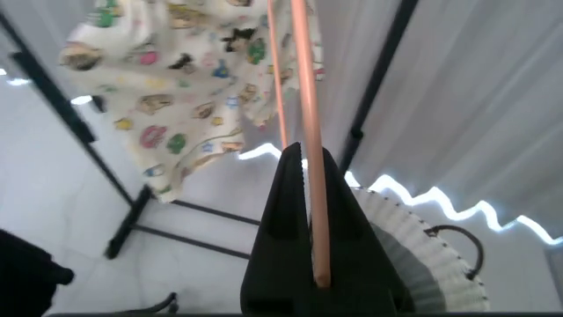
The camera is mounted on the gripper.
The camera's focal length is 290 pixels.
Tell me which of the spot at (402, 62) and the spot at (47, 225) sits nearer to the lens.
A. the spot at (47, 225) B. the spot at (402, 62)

B

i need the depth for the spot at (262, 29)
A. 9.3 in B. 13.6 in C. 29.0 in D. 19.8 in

D

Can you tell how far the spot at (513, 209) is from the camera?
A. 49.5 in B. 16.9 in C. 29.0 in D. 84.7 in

A

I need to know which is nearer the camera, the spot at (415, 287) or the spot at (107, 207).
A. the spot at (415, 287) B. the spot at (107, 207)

A

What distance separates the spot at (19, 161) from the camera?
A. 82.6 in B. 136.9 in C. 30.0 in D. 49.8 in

D

